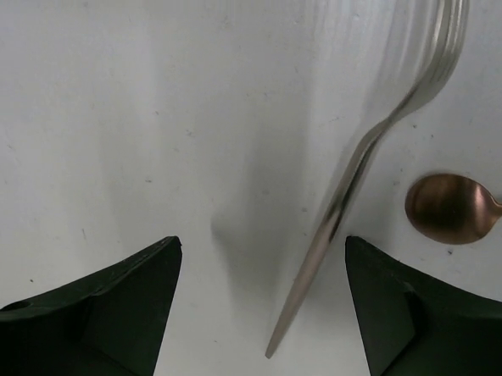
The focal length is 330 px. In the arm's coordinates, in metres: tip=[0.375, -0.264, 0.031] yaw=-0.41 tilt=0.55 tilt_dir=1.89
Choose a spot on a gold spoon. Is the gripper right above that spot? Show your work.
Gold spoon: pixel (449, 207)
Spot straight below the gripper: (271, 230)
Offset right in the picture ≈ 0.071 m
Offset up in the picture ≈ 0.027 m
Picture right, in the arm's axes = (cos(yaw), sin(yaw)) = (cos(-0.41), sin(-0.41)) = (0.917, -0.399)
Picture up, in the arm's axes = (-sin(yaw), cos(yaw)) = (0.399, 0.917)
Move = offset right * picture right + offset up * picture up = 0.071 * (0.917, -0.399) + 0.027 * (0.399, 0.917) = (0.076, -0.004) m
Target = tip + move = (0.375, -0.264) + (0.076, -0.004) = (0.451, -0.268) m
Length of the move = sqrt(0.076^2 + (-0.004)^2) = 0.076 m
Lined up (within 0.02 m)? 0.076 >= 0.02, so no
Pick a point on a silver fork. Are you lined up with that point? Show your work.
Silver fork: pixel (447, 40)
Spot straight below the gripper: (271, 230)
Offset right in the picture ≈ 0.059 m
Offset up in the picture ≈ 0.081 m
Picture right, in the arm's axes = (cos(yaw), sin(yaw)) = (cos(-0.41), sin(-0.41)) = (0.917, -0.399)
Picture up, in the arm's axes = (-sin(yaw), cos(yaw)) = (0.399, 0.917)
Move = offset right * picture right + offset up * picture up = 0.059 * (0.917, -0.399) + 0.081 * (0.399, 0.917) = (0.086, 0.051) m
Target = tip + move = (0.375, -0.264) + (0.086, 0.051) = (0.461, -0.213) m
Length of the move = sqrt(0.086^2 + 0.051^2) = 0.100 m
Lined up (within 0.02 m)? 0.100 >= 0.02, so no
